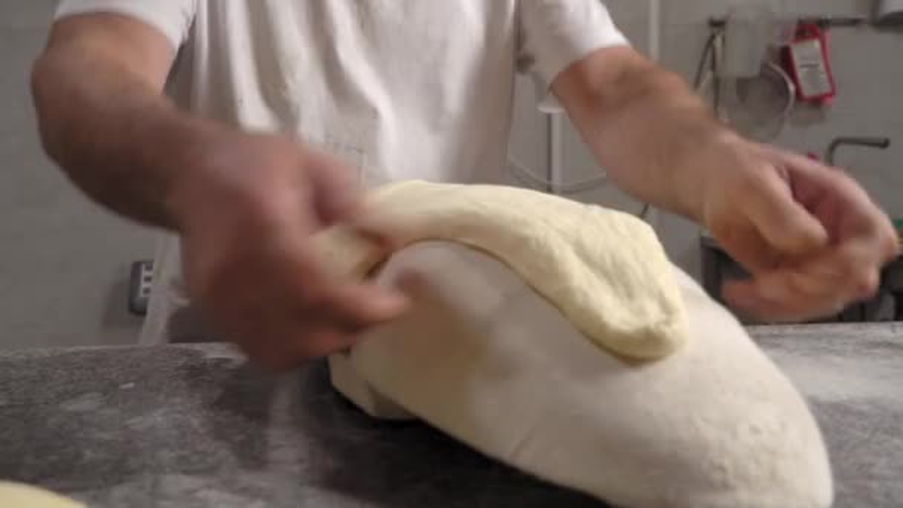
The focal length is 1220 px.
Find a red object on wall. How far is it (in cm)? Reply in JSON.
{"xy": [811, 64], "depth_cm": 232.8}
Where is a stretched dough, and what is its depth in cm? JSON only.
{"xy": [544, 256], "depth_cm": 81.2}
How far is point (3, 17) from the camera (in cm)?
213.9
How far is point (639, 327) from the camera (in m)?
0.76
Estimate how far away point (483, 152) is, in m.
1.41
